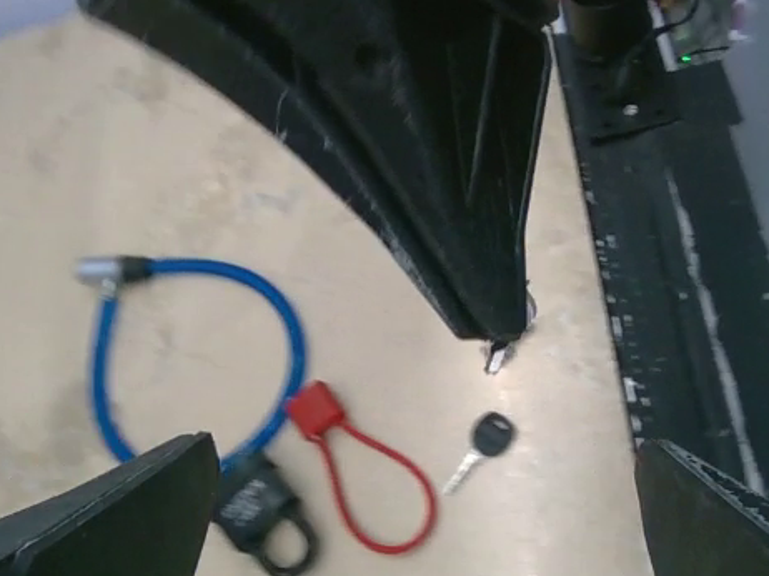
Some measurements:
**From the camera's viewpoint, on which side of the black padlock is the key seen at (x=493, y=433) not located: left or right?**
left

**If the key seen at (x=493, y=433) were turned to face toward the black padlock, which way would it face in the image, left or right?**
left

